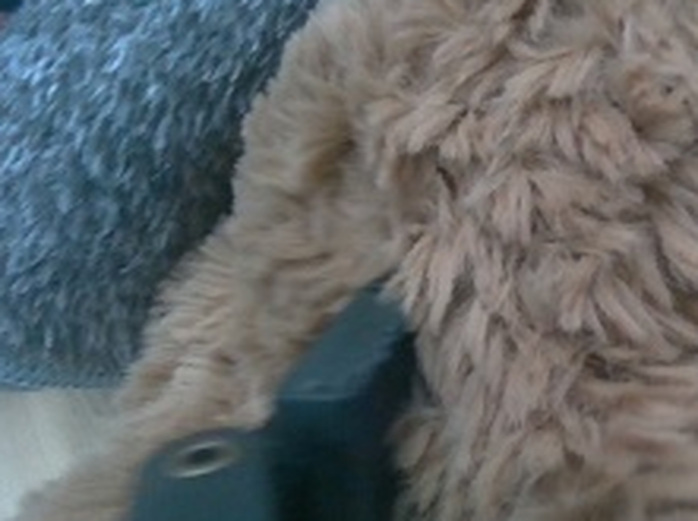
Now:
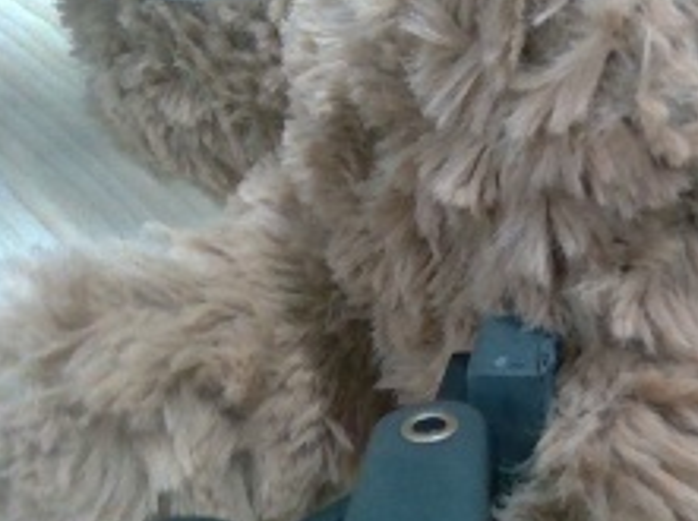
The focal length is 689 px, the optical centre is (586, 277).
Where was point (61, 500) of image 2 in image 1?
hidden
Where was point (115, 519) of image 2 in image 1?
hidden
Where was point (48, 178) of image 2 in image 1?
hidden
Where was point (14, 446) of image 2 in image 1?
hidden
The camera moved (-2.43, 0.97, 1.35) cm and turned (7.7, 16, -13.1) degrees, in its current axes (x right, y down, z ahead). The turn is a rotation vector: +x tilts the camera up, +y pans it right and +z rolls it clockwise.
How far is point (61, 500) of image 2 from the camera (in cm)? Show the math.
Same point in image 1: hidden, so can't triangulate
Depth by eye ≈ 8.8 cm
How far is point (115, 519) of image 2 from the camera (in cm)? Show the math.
Same point in image 1: hidden, so can't triangulate
Depth by eye ≈ 8.8 cm
